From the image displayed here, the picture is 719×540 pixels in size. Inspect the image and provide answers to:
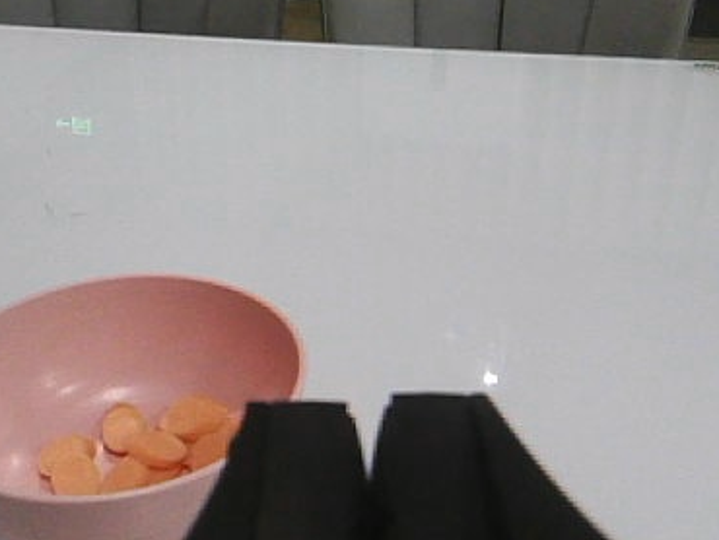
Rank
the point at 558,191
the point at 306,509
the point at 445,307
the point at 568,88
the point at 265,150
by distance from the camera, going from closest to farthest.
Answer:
1. the point at 306,509
2. the point at 445,307
3. the point at 558,191
4. the point at 265,150
5. the point at 568,88

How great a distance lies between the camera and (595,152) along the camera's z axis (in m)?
0.70

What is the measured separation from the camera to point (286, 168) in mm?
660

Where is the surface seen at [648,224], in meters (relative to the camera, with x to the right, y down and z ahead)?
(0.179, -0.029, 0.599)

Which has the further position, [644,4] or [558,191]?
[644,4]

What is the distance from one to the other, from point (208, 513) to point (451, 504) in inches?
0.98

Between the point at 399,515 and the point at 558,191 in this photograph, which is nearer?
the point at 399,515

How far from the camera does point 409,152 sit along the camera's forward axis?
689 mm

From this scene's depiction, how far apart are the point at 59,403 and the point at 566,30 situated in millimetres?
1068

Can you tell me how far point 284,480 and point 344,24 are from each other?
1.21 m

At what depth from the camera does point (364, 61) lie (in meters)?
0.87

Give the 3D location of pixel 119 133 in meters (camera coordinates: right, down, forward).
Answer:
(-0.180, -0.103, 0.711)

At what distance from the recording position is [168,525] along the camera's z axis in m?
0.32

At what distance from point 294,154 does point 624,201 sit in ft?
0.75

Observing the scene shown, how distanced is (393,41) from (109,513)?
1083 millimetres

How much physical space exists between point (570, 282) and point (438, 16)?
2.887ft

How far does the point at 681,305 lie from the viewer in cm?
51.4

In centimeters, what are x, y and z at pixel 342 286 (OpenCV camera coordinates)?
(-0.9, 0.9, 52.3)

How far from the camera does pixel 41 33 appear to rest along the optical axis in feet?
3.05

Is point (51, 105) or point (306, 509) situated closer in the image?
point (306, 509)

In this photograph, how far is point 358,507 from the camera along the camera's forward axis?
0.10m

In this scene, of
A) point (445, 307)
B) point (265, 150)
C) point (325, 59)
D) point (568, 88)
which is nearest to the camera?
point (445, 307)

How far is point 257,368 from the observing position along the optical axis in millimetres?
398
